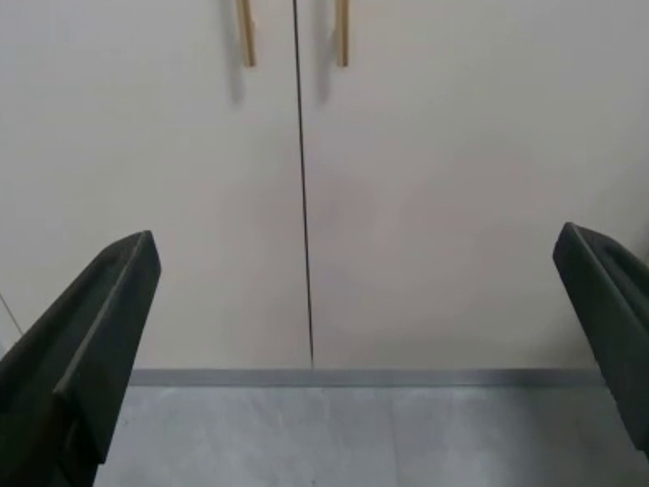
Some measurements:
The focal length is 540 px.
As the crow flies, pixel x=346, y=438 to the cabinet doors at x=297, y=164 is 43.4 centimeters.
The 3D distance between pixel x=171, y=348 and pixel x=568, y=358 comes to 54.0 centimeters.
The depth of pixel x=171, y=348 is 71.1 centimeters.
